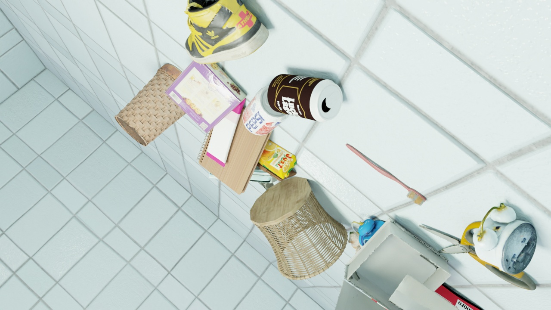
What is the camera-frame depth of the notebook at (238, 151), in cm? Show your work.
Opposite edges: (241, 119), (215, 176)
True size across the view ≈ 16.5 cm
Size in the image = sqrt((241 - 215)^2 + (176 - 119)^2) = 63 px
Focal length ≈ 390 px
Distance from the camera = focal length * true size / size in the image = 390 * 16.5 / 63 = 102.1 cm
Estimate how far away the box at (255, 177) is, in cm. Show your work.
Opposite edges: (209, 173), (275, 179)
True size across the view ≈ 19.5 cm
Size in the image = sqrt((275 - 209)^2 + (179 - 173)^2) = 66 px
Distance from the camera = focal length * true size / size in the image = 390 * 19.5 / 66 = 115.2 cm
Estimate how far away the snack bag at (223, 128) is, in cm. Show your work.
Opposite edges: (244, 98), (223, 166)
True size across the view ≈ 18.1 cm
Size in the image = sqrt((244 - 223)^2 + (166 - 98)^2) = 71 px
Distance from the camera = focal length * true size / size in the image = 390 * 18.1 / 71 = 99.4 cm
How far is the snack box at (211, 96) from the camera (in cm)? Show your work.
Opposite edges: (183, 71), (227, 114)
True size across the view ≈ 14.8 cm
Size in the image = sqrt((227 - 183)^2 + (114 - 71)^2) = 62 px
Distance from the camera = focal length * true size / size in the image = 390 * 14.8 / 62 = 93.1 cm
